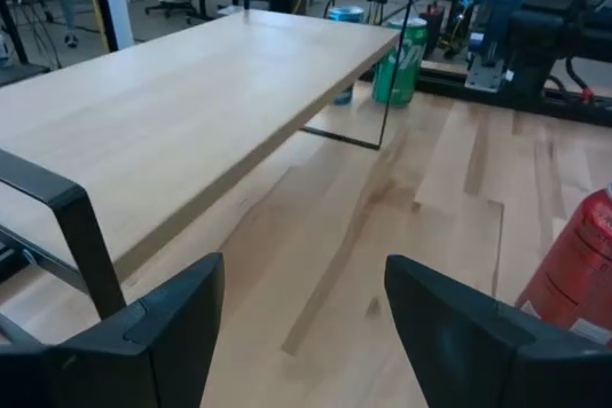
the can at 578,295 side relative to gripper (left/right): Right
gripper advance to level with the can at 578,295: 0.093 m
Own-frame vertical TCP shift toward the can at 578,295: Down
